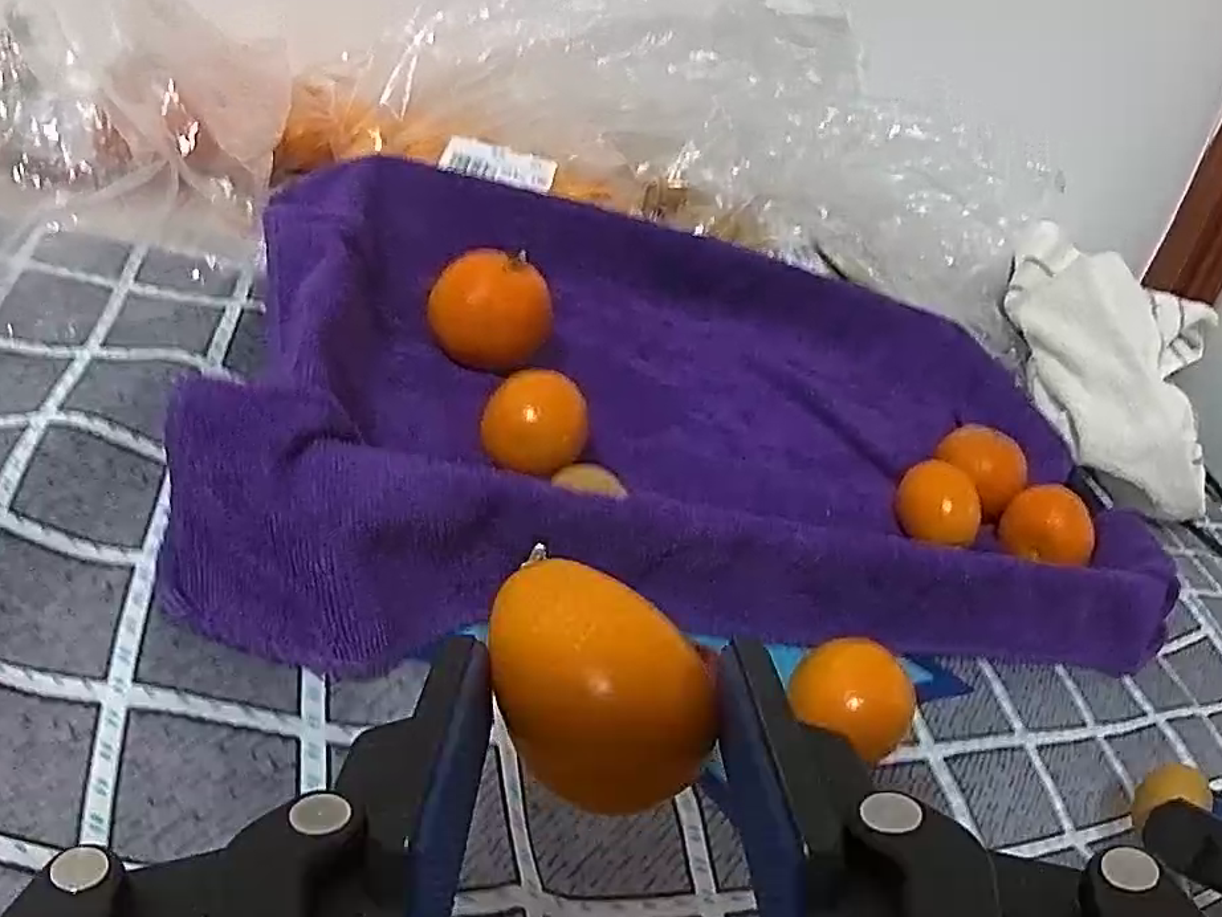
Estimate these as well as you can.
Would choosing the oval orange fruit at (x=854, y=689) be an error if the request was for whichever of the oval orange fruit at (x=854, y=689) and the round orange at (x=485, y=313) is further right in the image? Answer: no
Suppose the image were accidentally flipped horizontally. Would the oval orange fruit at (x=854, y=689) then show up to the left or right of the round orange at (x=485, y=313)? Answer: left
